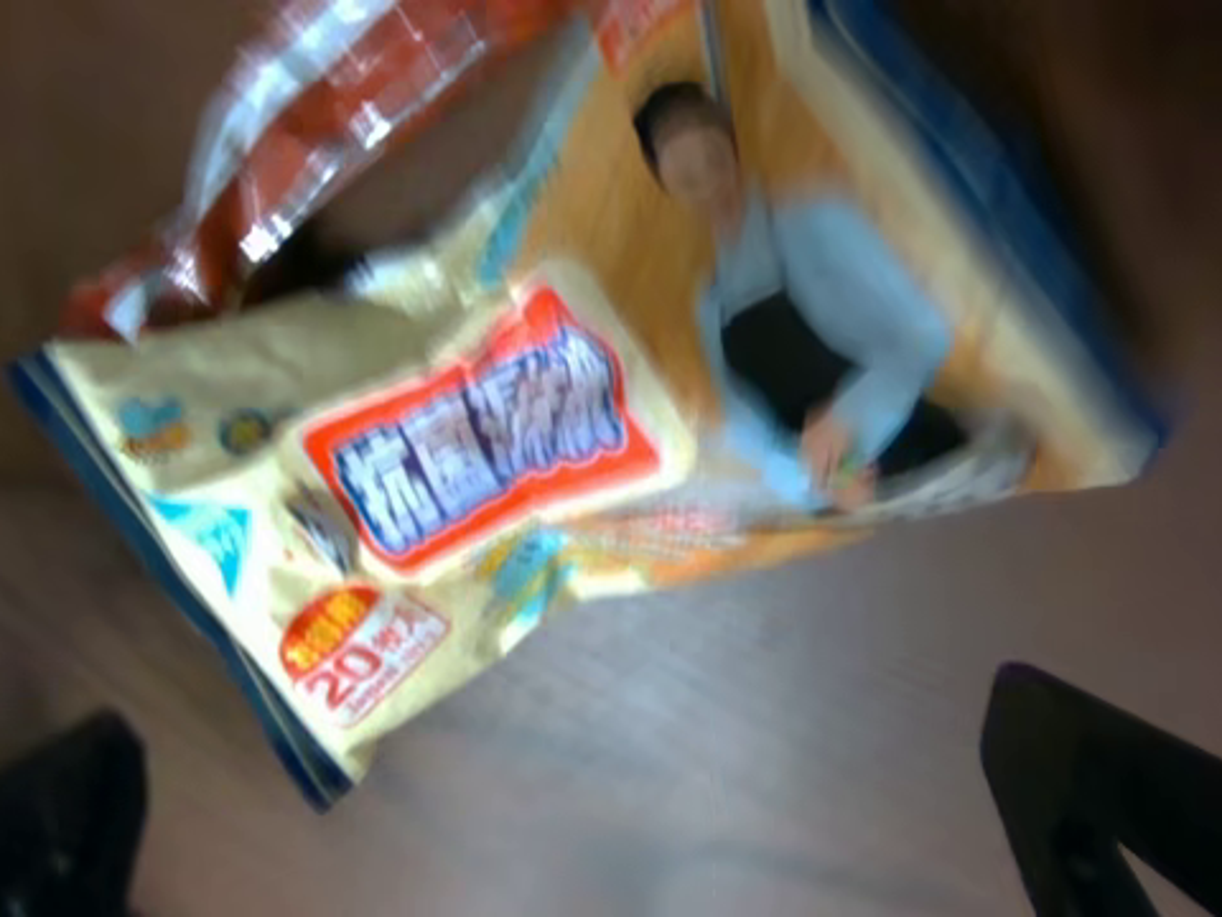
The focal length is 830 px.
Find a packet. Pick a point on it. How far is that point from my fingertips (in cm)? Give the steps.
Where the fingertips would meet: pixel (538, 758), depth ~ 9.5 cm
Packet: pixel (731, 345), depth ~ 14.0 cm
Forward = object depth - fingertip depth = 14.0 - 9.5 = 4.5 cm
Right of the fingertips ~ 3.3 cm
Down from the fingertips ~ -5.3 cm
Total distance = sqrt(forward**2 + right**2 + down**2) = sqrt(4.5**2 + 3.3**2 + (-5.3)**2) = 7.7 cm
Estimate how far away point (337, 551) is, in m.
0.179
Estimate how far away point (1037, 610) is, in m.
0.186
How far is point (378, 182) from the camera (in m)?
0.219
